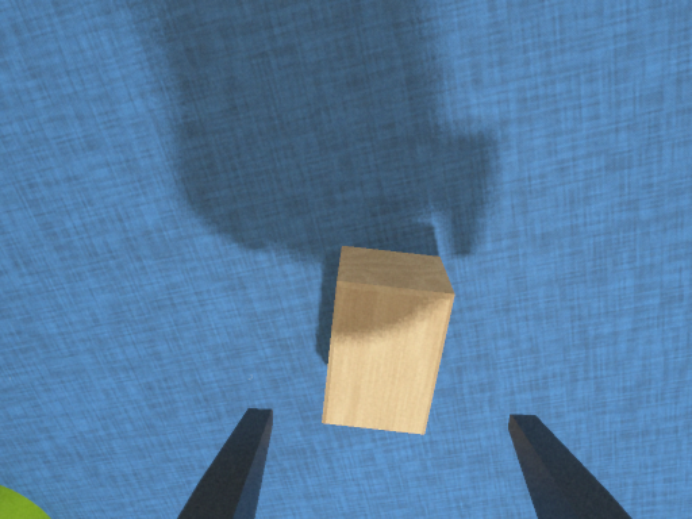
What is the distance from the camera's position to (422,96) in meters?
0.15

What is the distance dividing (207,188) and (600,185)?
14.2cm

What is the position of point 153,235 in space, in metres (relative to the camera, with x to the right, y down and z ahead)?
(-0.074, -0.009, 0.178)

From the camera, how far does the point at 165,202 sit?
17.3cm

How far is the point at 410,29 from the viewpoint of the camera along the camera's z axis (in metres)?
0.15

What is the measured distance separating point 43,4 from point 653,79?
0.653ft

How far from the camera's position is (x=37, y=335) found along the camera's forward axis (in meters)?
0.20

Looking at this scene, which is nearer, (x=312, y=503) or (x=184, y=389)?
(x=184, y=389)

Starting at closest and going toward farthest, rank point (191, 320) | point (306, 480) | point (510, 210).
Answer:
point (510, 210) < point (191, 320) < point (306, 480)

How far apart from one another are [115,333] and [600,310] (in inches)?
7.82

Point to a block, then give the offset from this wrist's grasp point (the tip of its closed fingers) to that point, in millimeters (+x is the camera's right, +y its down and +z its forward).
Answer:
[385,339], offset (1, -16, 28)

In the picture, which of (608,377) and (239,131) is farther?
(608,377)

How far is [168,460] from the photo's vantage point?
0.727ft

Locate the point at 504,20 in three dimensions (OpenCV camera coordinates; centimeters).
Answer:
(5.0, -7.5, 14.6)

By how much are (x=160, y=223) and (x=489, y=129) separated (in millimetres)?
125

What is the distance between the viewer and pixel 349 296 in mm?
146

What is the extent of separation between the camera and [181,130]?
0.534 feet

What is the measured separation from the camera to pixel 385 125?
15.9 cm
